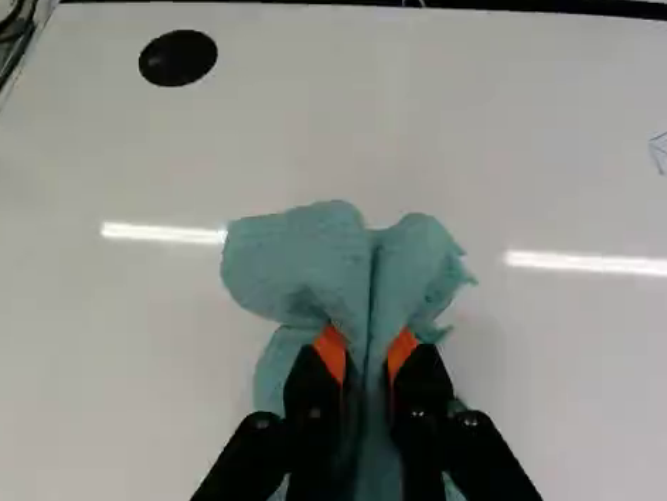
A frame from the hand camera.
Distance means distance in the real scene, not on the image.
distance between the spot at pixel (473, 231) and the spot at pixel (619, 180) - 16 cm
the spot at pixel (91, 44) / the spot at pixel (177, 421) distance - 43 cm
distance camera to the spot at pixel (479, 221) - 30 cm
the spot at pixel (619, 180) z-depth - 31 cm
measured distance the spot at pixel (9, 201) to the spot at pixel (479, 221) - 43 cm
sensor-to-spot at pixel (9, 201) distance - 34 cm
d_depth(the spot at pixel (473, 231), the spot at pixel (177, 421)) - 5 cm
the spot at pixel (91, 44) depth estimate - 42 cm
